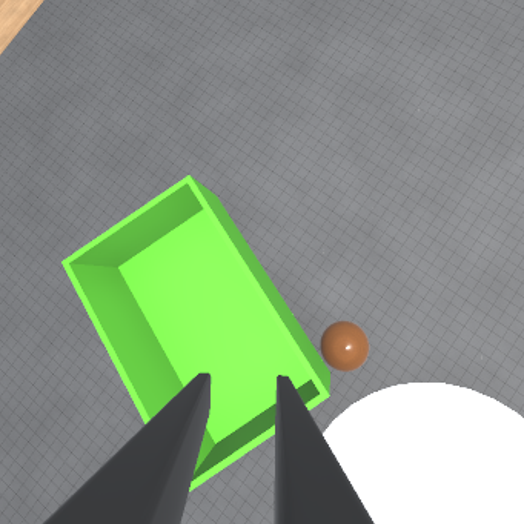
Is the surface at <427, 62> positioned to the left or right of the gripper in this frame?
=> Right.
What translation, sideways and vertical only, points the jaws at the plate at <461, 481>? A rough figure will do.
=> Right by 7 inches, down by 7 inches.
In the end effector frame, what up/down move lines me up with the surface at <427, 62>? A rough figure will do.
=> Up by 8 inches.
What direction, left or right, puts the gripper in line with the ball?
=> Right.
